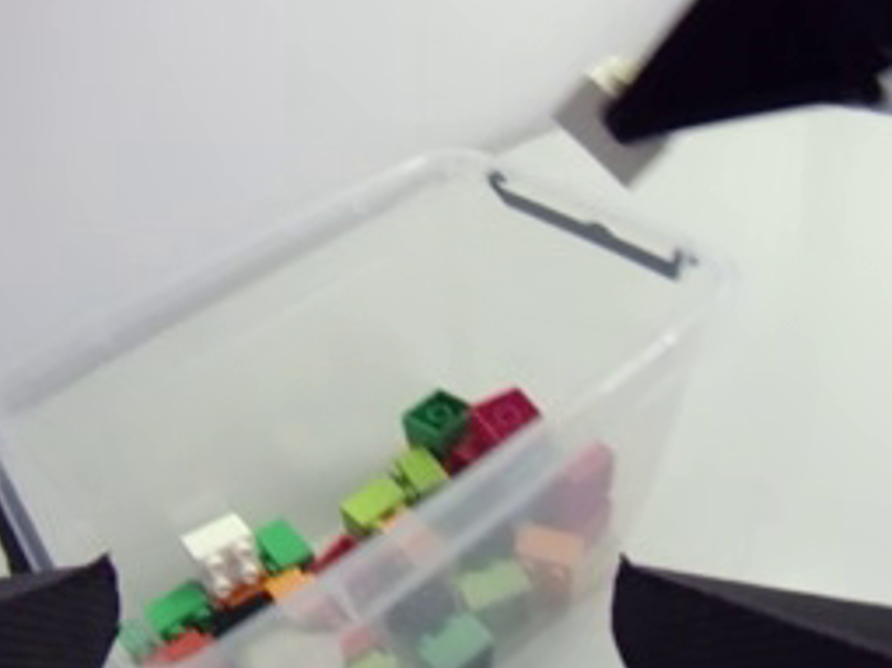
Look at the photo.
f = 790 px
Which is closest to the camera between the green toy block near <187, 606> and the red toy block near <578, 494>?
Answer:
The closer one is the red toy block.
